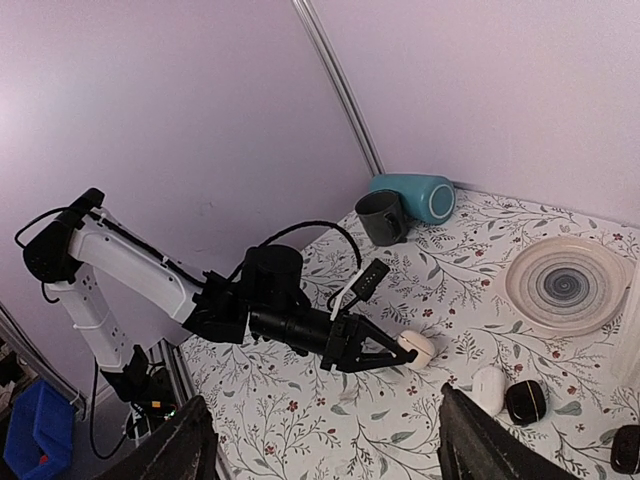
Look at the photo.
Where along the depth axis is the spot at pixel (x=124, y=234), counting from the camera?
15.3in
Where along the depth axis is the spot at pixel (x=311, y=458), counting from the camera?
15.0in
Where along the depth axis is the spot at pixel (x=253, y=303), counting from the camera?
16.3in
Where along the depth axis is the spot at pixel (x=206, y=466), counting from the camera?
3.3in
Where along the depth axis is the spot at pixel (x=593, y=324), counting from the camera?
12.6in
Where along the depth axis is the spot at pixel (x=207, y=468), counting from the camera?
3.3in
